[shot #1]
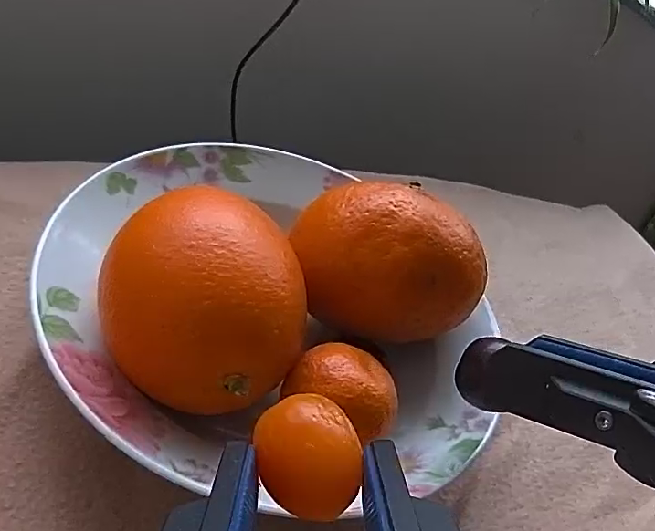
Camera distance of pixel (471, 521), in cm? 18.3 centimetres.
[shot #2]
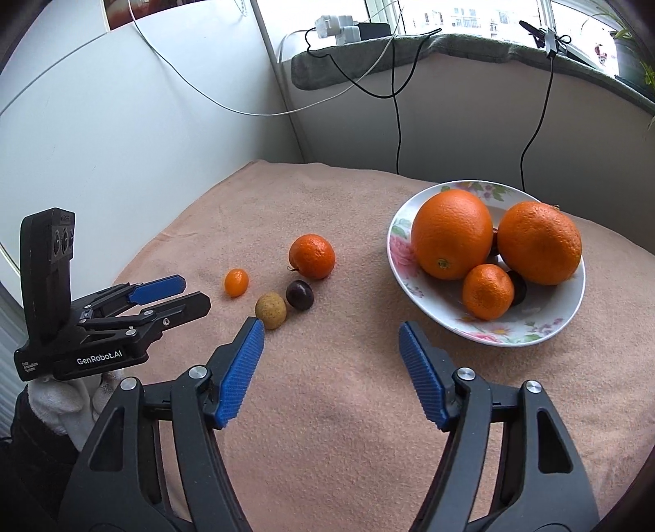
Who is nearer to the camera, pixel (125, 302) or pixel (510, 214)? Pixel (510, 214).
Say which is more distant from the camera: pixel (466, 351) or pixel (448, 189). Pixel (448, 189).
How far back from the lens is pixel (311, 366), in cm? 17.0 centimetres.
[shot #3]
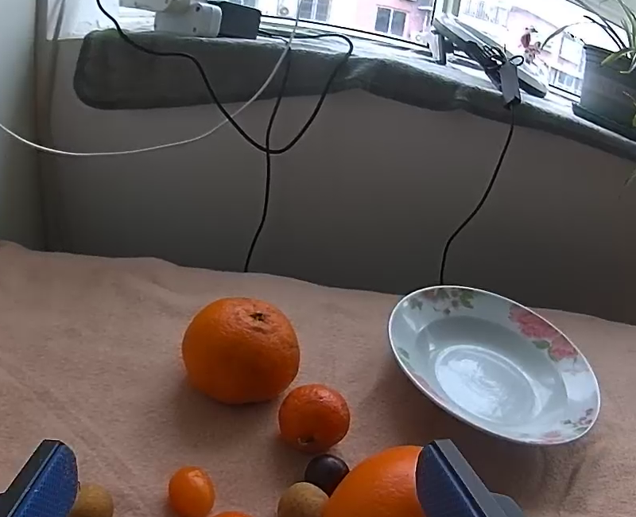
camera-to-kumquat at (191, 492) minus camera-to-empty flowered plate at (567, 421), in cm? -8.8 centimetres.
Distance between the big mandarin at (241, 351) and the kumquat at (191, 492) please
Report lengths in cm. 8.8 centimetres.
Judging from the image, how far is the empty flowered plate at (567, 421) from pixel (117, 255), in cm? 51.0 centimetres.
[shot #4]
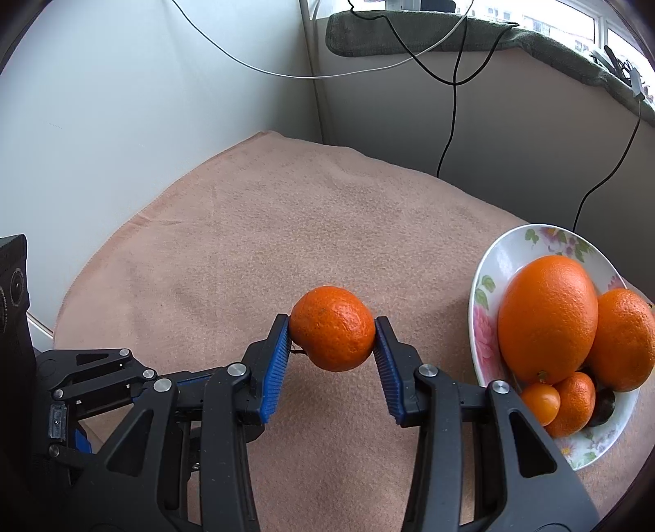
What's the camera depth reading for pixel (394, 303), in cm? 15.9 centimetres.
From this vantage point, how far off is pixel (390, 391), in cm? 7.7 centimetres.
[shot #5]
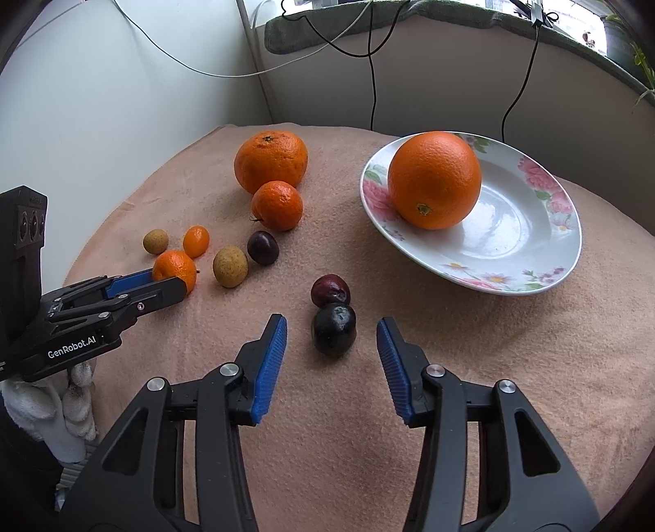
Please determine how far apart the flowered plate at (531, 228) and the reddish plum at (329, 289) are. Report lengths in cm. 16.3 centimetres.
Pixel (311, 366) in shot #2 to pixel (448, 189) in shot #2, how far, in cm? 20.6 centimetres.
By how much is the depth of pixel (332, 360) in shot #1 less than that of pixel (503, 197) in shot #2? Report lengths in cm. 4.5 centimetres.
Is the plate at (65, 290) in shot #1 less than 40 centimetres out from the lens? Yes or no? Yes.
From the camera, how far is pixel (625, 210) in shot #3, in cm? 59.3 centimetres.
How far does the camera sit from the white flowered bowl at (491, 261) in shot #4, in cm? 13.6 centimetres.
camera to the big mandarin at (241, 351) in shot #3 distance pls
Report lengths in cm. 27.5 centimetres.
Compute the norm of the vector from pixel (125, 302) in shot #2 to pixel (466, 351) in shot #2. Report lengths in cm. 28.2 centimetres.
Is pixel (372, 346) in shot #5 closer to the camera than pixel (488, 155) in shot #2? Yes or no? Yes.
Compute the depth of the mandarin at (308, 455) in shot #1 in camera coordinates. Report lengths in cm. 11.2 centimetres.
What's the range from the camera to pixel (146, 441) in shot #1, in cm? 13.9 centimetres.
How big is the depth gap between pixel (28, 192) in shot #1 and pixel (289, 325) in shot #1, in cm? 7.6 centimetres.
